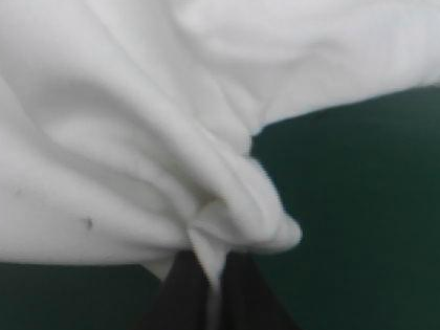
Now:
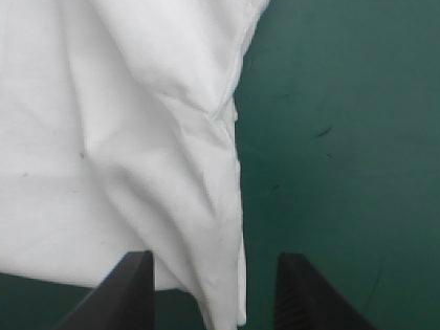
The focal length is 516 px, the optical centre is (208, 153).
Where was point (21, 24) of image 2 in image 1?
out of view
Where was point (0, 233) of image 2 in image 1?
out of view
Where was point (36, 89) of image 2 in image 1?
out of view
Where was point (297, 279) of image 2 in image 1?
on the gripper
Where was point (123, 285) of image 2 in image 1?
on the gripper
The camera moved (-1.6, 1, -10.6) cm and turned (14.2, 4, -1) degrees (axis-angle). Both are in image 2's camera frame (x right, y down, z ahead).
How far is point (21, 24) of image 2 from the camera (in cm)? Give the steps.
Same point in image 1: out of view, so can't triangulate
Estimated depth ~ 23.4 cm
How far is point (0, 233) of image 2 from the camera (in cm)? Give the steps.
Same point in image 1: out of view, so can't triangulate
Estimated depth ~ 24.2 cm
